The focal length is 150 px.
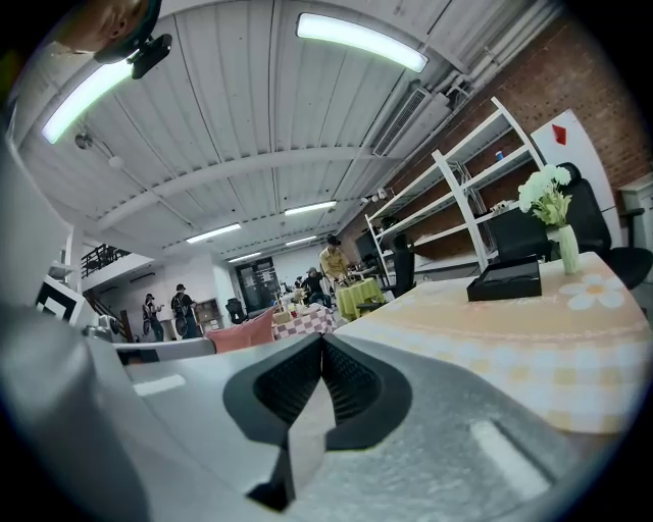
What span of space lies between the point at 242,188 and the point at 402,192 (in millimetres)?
2734

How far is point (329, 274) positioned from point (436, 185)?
2.389m

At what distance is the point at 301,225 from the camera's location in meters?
5.172

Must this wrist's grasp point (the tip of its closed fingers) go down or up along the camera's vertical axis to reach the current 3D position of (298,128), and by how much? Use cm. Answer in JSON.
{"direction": "up", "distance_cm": 174.8}

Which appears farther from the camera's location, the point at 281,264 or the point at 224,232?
the point at 281,264

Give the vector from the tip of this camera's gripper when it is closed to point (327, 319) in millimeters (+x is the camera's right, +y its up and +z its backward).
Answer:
(58, -617, -1474)

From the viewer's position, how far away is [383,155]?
2307 mm

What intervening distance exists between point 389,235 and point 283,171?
2.518m

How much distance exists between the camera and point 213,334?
2.917ft

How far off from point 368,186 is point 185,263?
6.054 metres

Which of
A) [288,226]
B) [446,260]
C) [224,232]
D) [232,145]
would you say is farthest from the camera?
[288,226]

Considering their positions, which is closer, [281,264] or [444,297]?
[444,297]

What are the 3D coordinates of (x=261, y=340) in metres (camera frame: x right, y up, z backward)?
(-0.511, -0.701, -1.163)

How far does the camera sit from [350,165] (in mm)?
2726

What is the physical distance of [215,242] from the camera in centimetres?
397.0

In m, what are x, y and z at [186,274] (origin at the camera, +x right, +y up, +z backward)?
(-4.357, -0.565, -3.984)

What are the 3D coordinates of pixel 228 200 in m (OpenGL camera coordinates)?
(-1.810, 1.095, -2.602)

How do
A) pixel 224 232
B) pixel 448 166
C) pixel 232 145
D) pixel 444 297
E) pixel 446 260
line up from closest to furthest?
pixel 444 297 < pixel 448 166 < pixel 232 145 < pixel 446 260 < pixel 224 232

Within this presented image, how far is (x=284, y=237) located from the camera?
17.042 ft

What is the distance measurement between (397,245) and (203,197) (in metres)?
3.049

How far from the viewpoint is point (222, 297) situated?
4412mm

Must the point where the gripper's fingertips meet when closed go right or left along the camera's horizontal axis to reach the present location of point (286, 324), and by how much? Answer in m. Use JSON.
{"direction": "left", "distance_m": 0.358}

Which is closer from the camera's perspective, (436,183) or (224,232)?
(436,183)

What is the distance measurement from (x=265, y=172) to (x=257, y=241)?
3052 millimetres

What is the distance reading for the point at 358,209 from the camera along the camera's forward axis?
14.925 feet

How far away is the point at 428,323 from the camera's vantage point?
1.212 ft

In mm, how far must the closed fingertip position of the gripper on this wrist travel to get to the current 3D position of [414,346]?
333
